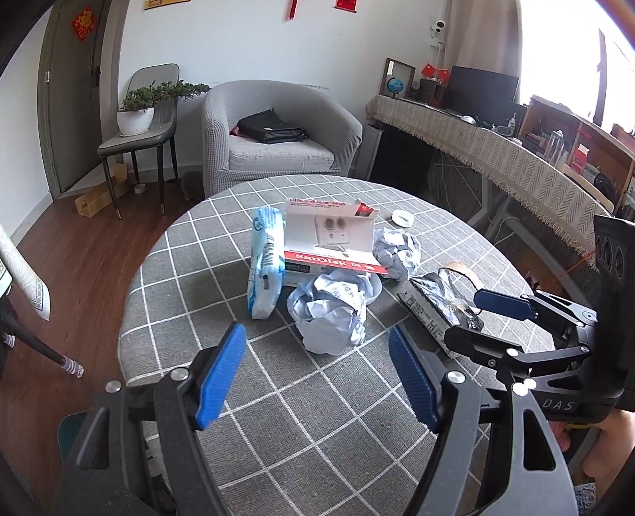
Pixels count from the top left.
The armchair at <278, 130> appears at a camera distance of 107 centimetres.
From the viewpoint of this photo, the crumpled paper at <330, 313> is 15 centimetres away.
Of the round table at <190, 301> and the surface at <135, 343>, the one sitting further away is the round table at <190, 301>.
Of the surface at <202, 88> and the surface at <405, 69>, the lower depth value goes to the surface at <202, 88>.
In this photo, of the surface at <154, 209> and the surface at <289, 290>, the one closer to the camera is the surface at <289, 290>.
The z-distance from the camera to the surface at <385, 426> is 12 centimetres.
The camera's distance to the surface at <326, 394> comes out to 14 centimetres.
